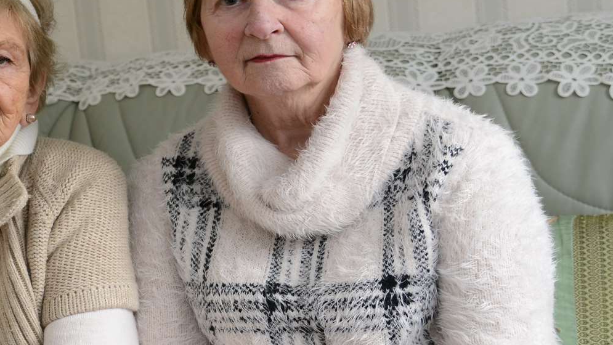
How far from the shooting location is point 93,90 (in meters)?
1.93

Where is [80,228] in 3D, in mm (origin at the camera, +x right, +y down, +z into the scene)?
(-322, 80, 1321)

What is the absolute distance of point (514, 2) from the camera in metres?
2.10

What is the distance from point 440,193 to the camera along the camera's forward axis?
4.14 ft

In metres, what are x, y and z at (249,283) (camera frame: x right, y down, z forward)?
(-0.08, 0.15, 1.31)

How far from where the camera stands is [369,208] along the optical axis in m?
1.30

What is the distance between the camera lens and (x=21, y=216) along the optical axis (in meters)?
1.34

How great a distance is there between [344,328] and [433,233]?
17 centimetres

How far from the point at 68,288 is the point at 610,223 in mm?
903

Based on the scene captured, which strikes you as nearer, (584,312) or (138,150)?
(584,312)

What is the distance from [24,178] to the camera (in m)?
1.39

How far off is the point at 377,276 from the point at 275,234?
0.52ft

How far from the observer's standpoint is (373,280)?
4.17 ft

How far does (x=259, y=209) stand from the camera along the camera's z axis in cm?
130

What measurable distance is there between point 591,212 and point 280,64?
700 mm

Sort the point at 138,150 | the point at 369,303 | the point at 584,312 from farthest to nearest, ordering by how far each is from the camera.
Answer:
1. the point at 138,150
2. the point at 584,312
3. the point at 369,303

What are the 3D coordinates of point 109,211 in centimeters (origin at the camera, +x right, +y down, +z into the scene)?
(-29, 6, 137)

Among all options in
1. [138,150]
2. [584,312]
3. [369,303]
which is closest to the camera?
[369,303]

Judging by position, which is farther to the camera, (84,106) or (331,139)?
(84,106)

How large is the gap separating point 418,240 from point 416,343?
0.49ft

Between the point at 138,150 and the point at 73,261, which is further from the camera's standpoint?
the point at 138,150

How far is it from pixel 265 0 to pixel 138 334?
0.51 metres

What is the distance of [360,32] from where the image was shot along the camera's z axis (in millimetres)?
1428
